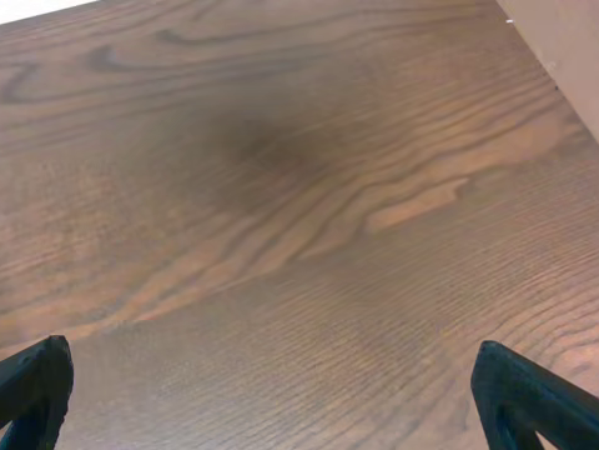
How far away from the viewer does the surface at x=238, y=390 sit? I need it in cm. 33.0 cm
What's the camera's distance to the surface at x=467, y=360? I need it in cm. 36.1 cm
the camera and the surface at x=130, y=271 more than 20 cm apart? yes
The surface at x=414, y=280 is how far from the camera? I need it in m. 0.379 m
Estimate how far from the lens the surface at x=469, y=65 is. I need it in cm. 47.0 cm
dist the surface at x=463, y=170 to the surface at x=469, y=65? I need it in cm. 13.6 cm
